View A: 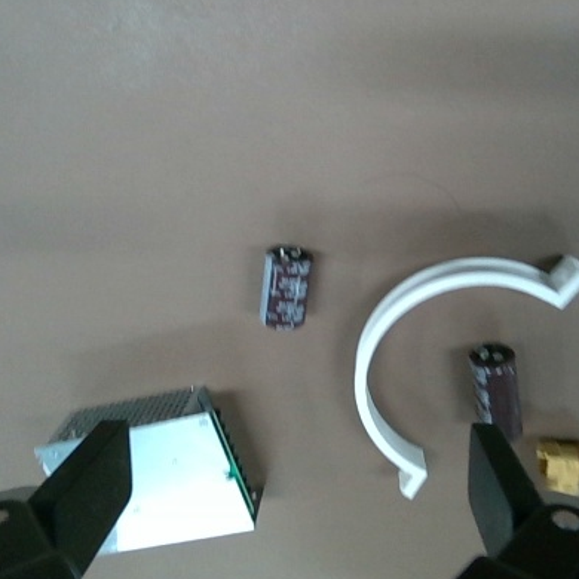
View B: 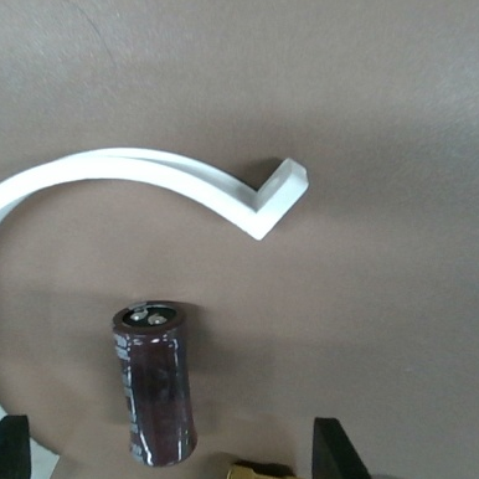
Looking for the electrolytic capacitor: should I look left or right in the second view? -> Left.
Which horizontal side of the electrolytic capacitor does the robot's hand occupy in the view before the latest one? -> Left.
